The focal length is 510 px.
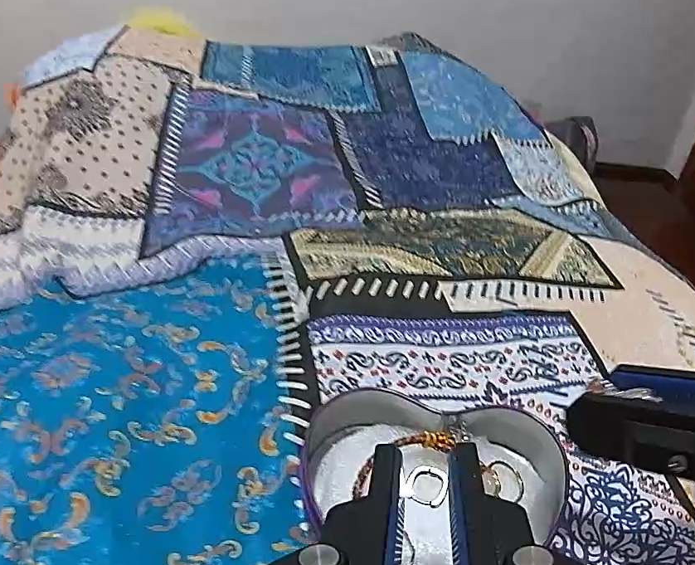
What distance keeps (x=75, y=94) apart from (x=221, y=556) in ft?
1.677

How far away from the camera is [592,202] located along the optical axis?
1.837 feet

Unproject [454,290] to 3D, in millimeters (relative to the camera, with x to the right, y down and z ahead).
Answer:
(65, 5, 308)

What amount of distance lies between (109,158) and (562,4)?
4.983 ft

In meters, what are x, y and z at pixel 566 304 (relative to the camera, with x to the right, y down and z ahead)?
(0.146, 0.013, 0.318)

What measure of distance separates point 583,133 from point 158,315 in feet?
5.109

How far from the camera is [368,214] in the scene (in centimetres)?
46.6

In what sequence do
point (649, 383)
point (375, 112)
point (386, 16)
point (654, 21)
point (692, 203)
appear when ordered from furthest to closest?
1. point (692, 203)
2. point (654, 21)
3. point (386, 16)
4. point (375, 112)
5. point (649, 383)

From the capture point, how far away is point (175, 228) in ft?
1.403

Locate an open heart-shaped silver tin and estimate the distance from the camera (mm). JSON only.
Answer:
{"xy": [523, 452], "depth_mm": 185}

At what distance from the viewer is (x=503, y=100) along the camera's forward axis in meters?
0.735

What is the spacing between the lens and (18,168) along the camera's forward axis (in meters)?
0.452

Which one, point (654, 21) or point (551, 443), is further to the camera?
point (654, 21)

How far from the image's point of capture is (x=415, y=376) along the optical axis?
248 millimetres

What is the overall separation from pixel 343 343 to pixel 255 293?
0.285ft

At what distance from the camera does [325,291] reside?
0.283 metres

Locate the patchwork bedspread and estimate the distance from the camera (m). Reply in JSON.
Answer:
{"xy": [113, 396], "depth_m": 0.220}

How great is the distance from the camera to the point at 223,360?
263 mm

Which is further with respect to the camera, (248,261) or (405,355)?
(248,261)
